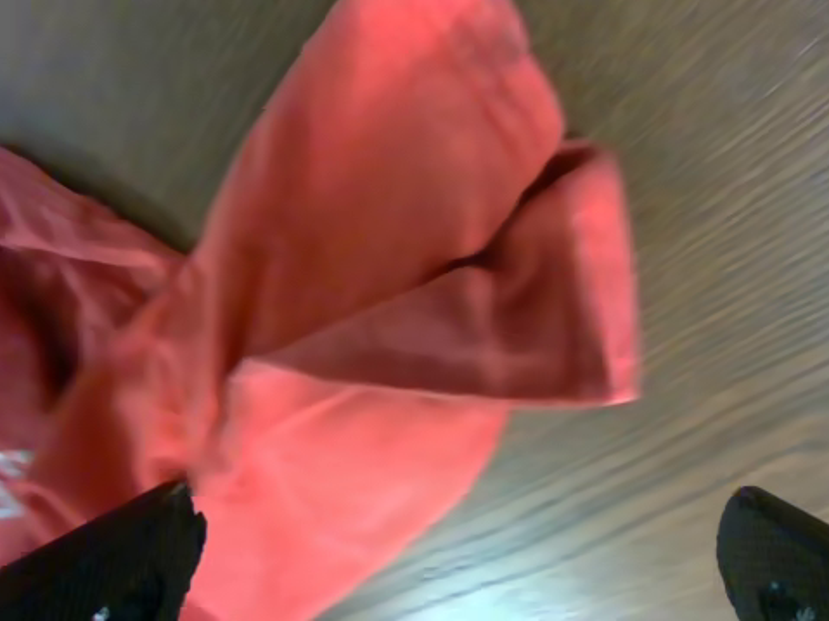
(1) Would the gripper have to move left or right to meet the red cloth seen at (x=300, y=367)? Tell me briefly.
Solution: For the red cloth seen at (x=300, y=367), it's left.
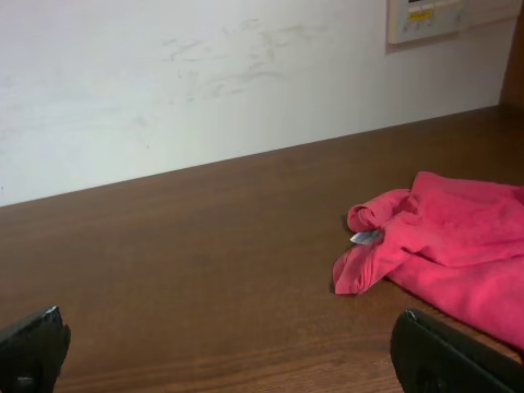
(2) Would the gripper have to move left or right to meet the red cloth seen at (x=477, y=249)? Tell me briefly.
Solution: For the red cloth seen at (x=477, y=249), it's right.
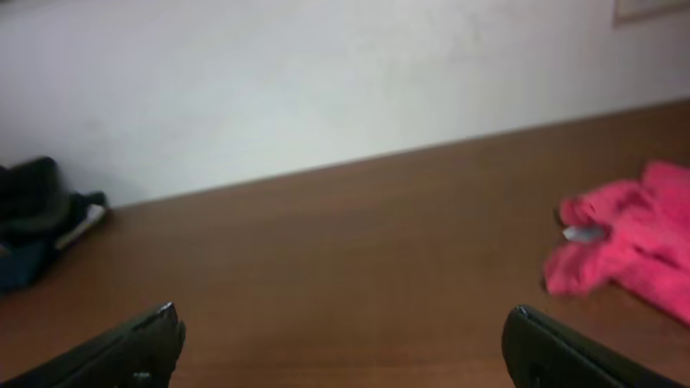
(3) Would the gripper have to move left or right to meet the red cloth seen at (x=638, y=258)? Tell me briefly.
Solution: For the red cloth seen at (x=638, y=258), it's right.
